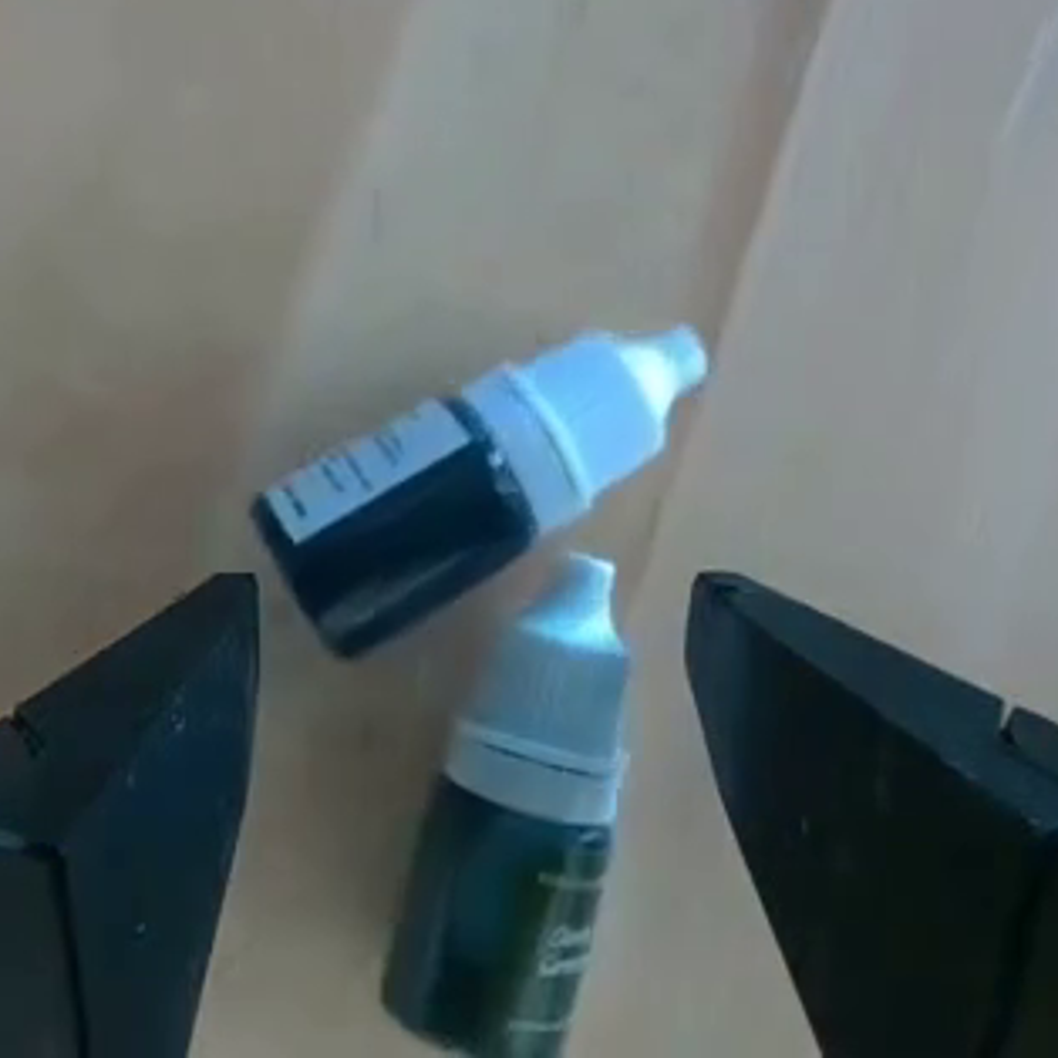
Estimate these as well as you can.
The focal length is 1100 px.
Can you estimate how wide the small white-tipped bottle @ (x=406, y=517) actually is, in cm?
~1.5 centimeters.

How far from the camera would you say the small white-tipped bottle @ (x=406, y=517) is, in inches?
~3.9 inches.

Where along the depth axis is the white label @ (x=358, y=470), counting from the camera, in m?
~0.101 meters.

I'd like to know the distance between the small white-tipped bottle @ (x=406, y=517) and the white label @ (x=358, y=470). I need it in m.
~0.006 meters.

